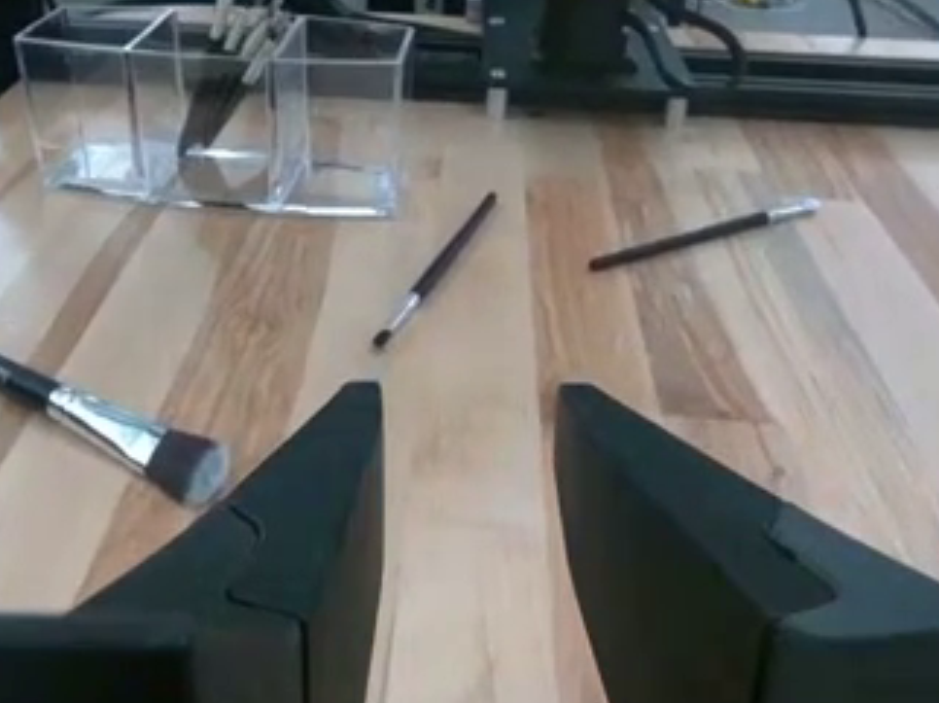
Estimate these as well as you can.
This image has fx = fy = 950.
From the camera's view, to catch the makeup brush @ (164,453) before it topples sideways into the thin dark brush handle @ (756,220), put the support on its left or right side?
right
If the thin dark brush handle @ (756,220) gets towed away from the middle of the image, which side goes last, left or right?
left
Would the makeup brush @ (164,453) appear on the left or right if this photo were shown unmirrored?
left
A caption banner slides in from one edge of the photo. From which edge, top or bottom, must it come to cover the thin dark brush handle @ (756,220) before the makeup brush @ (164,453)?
top
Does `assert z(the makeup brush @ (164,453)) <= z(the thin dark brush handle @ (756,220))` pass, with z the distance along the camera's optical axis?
yes
